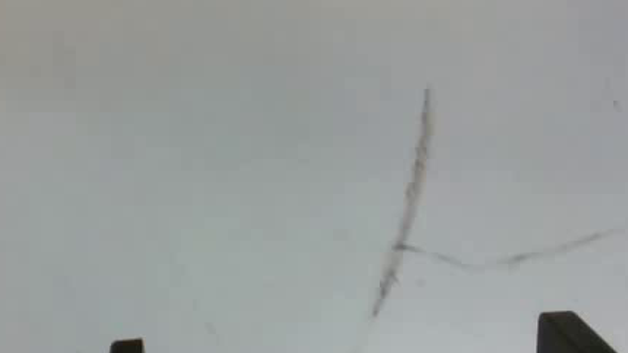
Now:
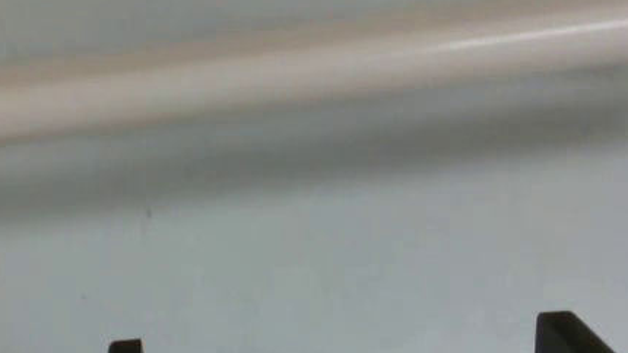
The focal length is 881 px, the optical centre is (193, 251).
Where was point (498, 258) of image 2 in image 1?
[261, 9]
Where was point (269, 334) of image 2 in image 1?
[78, 69]
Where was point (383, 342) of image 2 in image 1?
[170, 73]
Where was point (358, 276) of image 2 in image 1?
[151, 23]
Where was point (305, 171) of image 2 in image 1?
out of view
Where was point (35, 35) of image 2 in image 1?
out of view
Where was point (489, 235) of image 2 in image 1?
out of view
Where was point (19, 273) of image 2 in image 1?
out of view
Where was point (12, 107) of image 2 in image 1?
out of view
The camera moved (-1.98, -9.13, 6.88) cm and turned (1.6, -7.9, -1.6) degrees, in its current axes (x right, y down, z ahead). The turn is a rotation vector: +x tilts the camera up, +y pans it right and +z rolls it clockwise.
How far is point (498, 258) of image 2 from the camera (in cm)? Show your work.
Match in image 1: (261, 9)
Lens distortion: small
Without the rotation = (261, 9) rotated by (-1.6, 7.9, 1.6) degrees = (391, 34)
Shift in y = 34 − 258 = -224 px
Pixels from centre = 34 − 251 = -217 px
Depth = (focal length × move down − pixels from centre × move ahead) ÷ shift = (881 × (-9.13) − (-217) × 6.88) ÷ (-224) = (-8043.53 − (-1492.96)) ÷ (-224) = -6550.57 ÷ (-224) = 29.2 cm
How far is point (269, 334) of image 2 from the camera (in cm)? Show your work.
Match in image 1: (78, 69)
Lens distortion: small
Without the rotation = (78, 69) rotated by (-1.6, 7.9, 1.6) degrees = (205, 94)
Shift in y = 94 − 334 = -240 px
Pixels from centre = 94 − 251 = -157 px
Depth = (focal length × move down − pixels from centre × move ahead) ÷ shift = (881 × (-9.13) − (-157) × 6.88) ÷ (-240) = (-8043.53 − (-1080.16)) ÷ (-240) = -6963.37 ÷ (-240) = 29.0 cm
